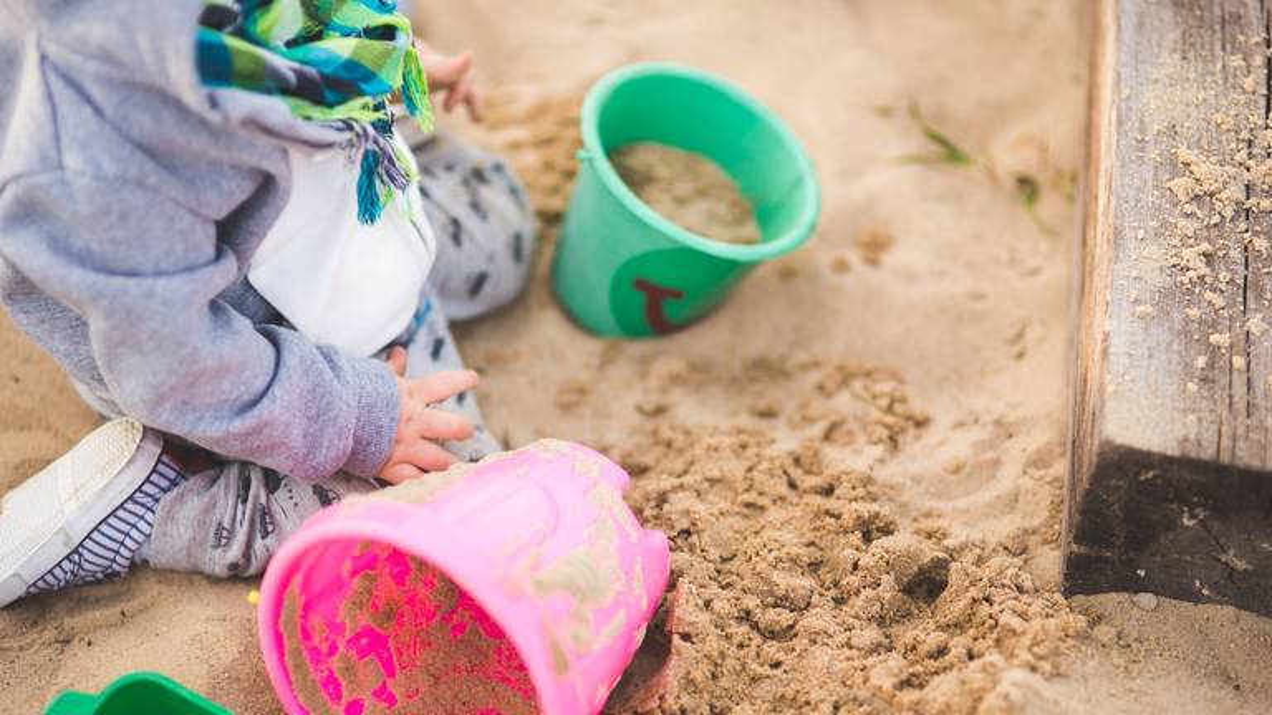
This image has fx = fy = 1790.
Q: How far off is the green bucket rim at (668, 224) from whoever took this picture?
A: 39.2 inches
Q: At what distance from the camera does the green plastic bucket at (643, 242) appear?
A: 39.8 inches
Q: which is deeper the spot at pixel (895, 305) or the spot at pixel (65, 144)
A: the spot at pixel (895, 305)
